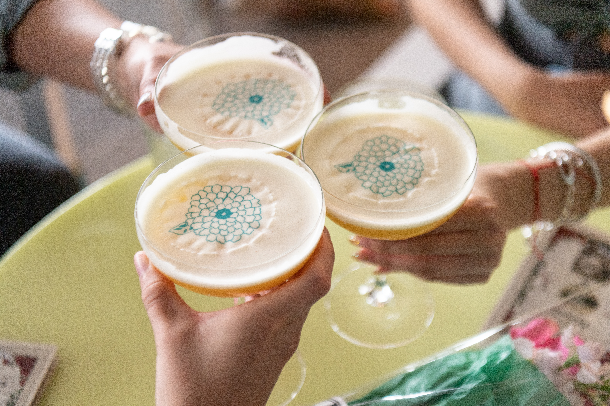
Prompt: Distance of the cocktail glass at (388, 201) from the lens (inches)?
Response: 16.2 inches

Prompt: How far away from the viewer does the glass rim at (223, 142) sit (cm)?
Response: 40.9 centimeters

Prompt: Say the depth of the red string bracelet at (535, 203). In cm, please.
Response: 50.2 centimeters

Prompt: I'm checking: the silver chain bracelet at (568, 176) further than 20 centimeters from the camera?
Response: Yes

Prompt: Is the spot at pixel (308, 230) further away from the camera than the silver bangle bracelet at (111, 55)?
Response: No

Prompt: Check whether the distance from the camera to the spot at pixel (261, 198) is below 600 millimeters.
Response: Yes

